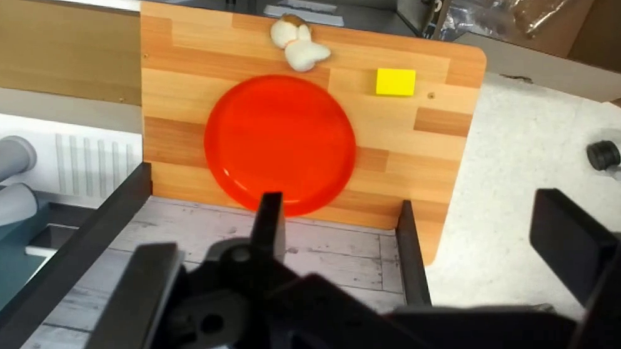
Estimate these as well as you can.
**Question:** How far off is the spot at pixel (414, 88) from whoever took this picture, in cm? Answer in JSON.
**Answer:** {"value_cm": 52.0}

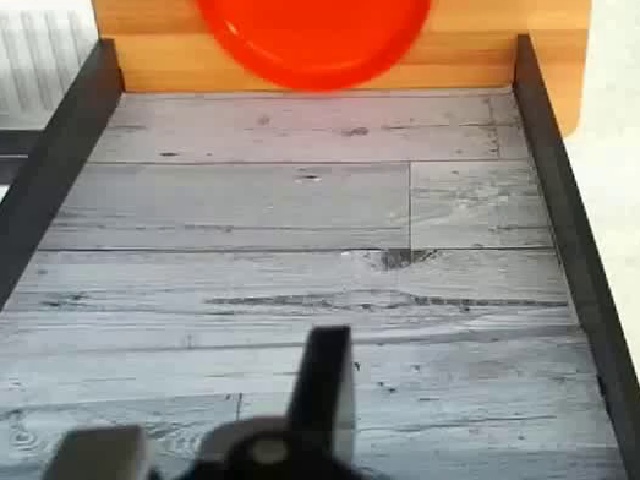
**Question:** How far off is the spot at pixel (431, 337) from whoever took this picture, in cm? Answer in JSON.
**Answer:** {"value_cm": 48.2}

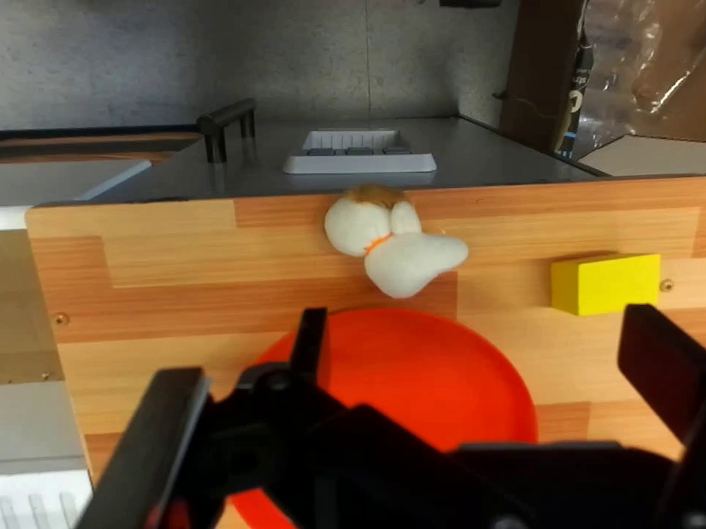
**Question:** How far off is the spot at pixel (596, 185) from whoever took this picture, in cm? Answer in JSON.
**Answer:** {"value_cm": 27.2}

